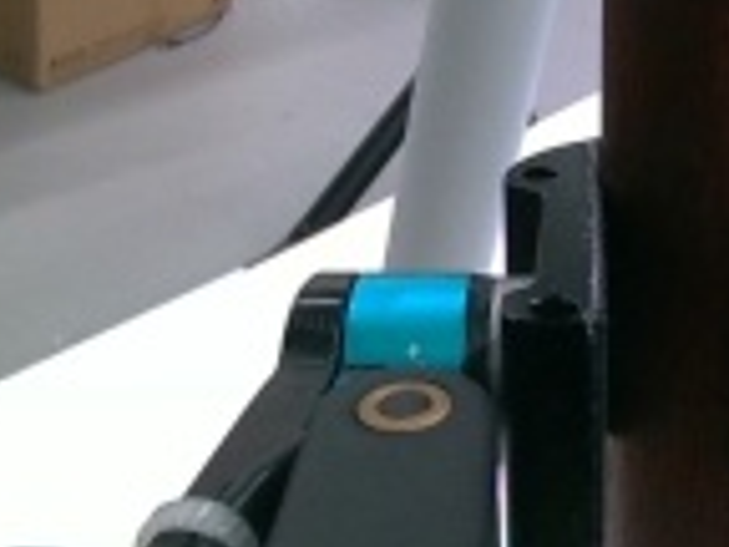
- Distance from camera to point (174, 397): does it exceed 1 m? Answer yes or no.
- no
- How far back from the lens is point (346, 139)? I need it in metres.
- ~2.03 m
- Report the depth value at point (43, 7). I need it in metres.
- ~1.89 m
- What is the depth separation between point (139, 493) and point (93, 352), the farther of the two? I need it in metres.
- ~0.09 m
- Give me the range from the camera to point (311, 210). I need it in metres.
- ~1.77 m
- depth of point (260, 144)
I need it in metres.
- ~1.98 m
